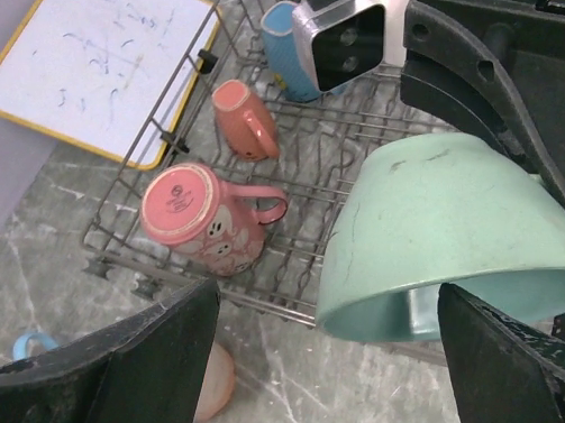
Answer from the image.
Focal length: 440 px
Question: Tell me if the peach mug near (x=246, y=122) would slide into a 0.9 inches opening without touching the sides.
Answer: No.

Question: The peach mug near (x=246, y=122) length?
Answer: 3.9 inches.

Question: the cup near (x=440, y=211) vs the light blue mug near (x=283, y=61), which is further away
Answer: The light blue mug.

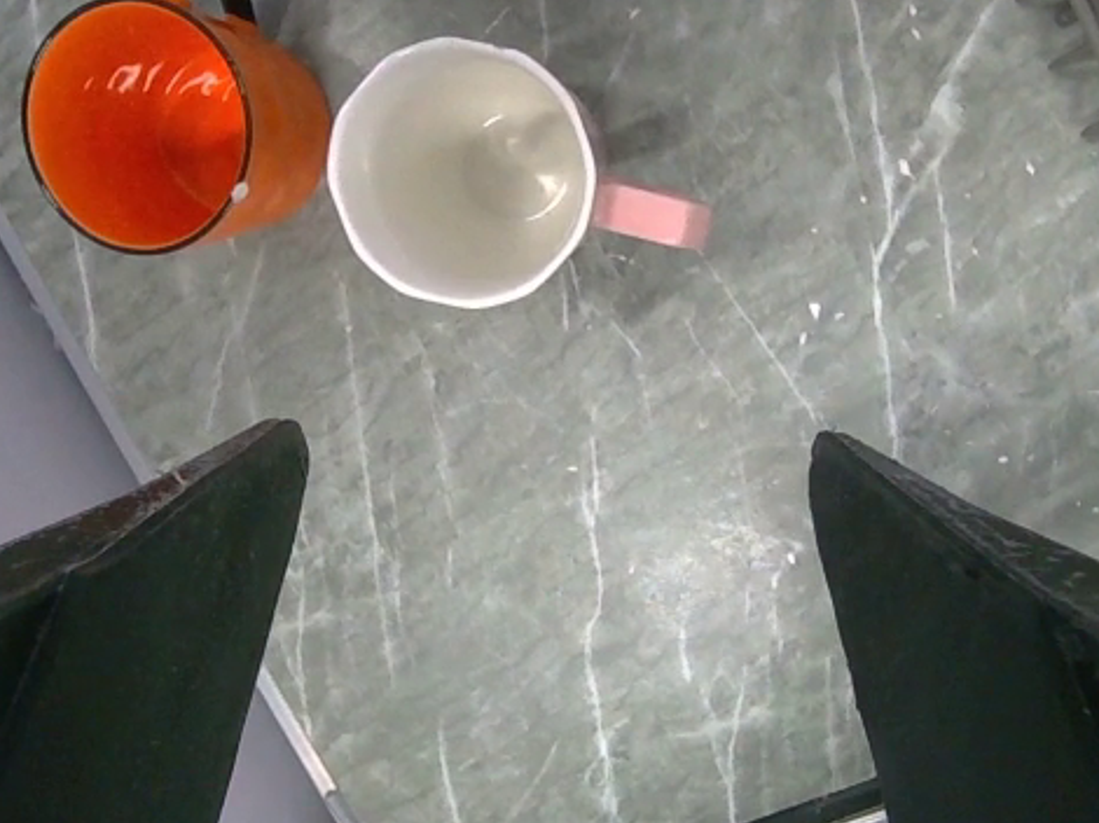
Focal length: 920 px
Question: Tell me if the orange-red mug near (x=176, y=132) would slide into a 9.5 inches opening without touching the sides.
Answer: Yes.

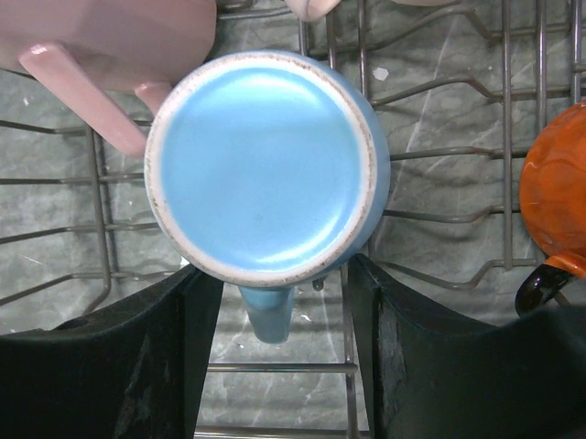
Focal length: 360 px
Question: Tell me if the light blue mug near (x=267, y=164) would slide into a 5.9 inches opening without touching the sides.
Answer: Yes.

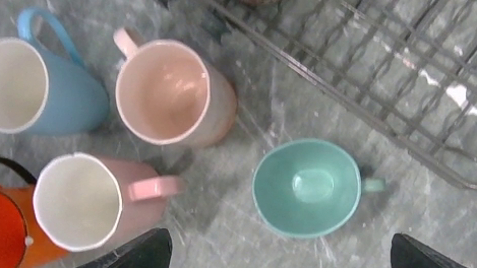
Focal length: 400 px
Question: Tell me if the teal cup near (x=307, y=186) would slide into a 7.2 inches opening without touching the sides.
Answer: Yes.

